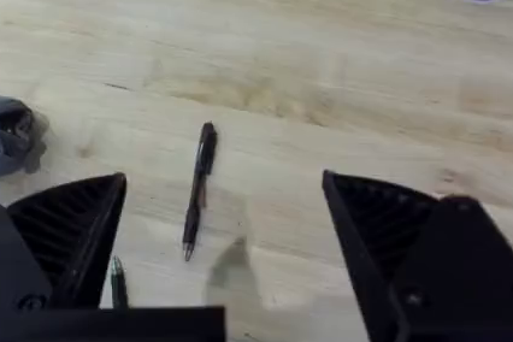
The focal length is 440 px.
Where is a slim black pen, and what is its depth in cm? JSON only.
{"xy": [208, 136], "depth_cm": 46.3}
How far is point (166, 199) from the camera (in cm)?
45.3
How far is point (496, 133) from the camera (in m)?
0.44
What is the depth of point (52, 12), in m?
0.55
